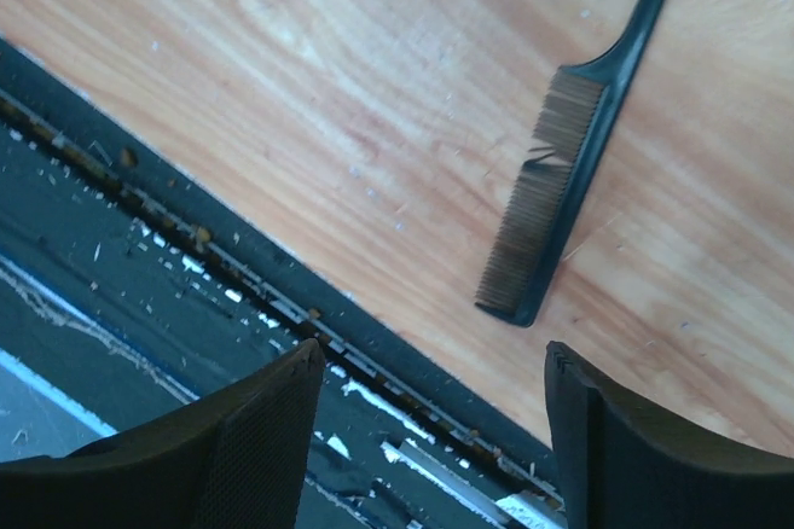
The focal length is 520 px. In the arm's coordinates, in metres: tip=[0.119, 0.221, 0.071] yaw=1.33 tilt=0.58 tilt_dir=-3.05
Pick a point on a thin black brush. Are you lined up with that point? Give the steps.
Thin black brush: at (590, 85)
Where the gripper would land: (474, 287)
Error right in the picture ≈ 0.038 m
Error up in the picture ≈ 0.074 m
Picture right, in the arm's axes = (cos(yaw), sin(yaw)) = (cos(1.33), sin(1.33)) = (0.238, 0.971)
Picture up, in the arm's axes = (-sin(yaw), cos(yaw)) = (-0.971, 0.238)
Move = error right × picture right + error up × picture up = 0.038 × (0.238, 0.971) + 0.074 × (-0.971, 0.238) = (-0.063, 0.055) m
Target = tip + move = (0.119, 0.221) + (-0.063, 0.055) = (0.056, 0.276) m
Length of the move = √((-0.063)² + 0.055²) = 0.084 m
Lined up (within 0.02 m)? 0.084 ≥ 0.02, so no
